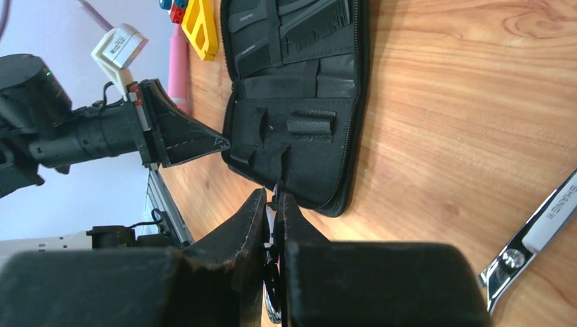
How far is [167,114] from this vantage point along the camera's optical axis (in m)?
0.334

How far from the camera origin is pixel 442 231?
6.49 inches

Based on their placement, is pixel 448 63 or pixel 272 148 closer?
pixel 448 63

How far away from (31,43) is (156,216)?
442 millimetres

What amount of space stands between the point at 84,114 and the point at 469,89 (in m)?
0.359

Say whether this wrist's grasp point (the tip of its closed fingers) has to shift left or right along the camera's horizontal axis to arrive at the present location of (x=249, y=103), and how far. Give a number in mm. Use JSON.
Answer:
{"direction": "left", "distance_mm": 35}

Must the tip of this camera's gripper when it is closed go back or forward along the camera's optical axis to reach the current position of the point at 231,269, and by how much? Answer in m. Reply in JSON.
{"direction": "back", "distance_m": 0.085}

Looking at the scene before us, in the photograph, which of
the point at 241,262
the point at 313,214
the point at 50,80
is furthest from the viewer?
the point at 50,80

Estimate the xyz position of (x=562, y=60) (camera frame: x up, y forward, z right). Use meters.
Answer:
(0.044, 0.126, 0.120)

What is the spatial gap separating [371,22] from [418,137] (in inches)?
3.68

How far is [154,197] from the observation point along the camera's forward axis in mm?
778

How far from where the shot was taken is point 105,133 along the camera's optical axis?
1.047 ft

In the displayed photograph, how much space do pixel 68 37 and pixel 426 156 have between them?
0.768 meters

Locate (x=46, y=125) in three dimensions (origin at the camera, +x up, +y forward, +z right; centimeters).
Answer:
(3.7, 29.4, -24.4)

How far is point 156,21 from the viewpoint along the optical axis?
2.300 ft

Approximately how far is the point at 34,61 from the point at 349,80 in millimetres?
290

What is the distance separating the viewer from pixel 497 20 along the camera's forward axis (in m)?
0.146

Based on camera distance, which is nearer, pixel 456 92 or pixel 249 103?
pixel 456 92

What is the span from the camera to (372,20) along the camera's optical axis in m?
0.210

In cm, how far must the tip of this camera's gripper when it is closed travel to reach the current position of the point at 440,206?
9.6

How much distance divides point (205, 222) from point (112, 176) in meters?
0.477

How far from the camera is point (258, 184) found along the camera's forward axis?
333mm

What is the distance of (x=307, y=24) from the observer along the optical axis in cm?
24.4

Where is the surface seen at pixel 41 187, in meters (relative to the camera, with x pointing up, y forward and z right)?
(-0.062, 0.712, -0.603)

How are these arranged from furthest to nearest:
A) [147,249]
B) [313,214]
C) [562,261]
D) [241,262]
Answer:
1. [313,214]
2. [562,261]
3. [241,262]
4. [147,249]

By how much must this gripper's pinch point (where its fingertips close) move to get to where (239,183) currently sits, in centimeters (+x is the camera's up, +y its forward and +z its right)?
(-1.0, 22.3, -5.2)

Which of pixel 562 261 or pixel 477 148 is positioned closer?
pixel 562 261
